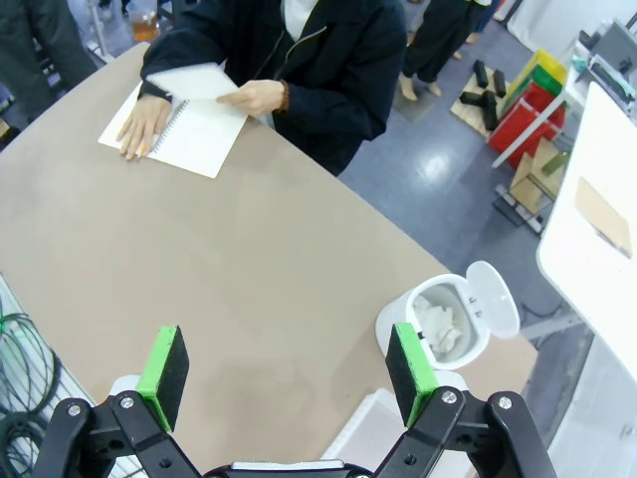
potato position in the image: Not in view
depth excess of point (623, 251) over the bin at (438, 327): 25.1 centimeters
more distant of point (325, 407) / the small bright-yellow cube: Not in frame
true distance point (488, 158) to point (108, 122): 202.1 centimeters
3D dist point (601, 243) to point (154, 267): 110.3 centimeters
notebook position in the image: (200, 134)
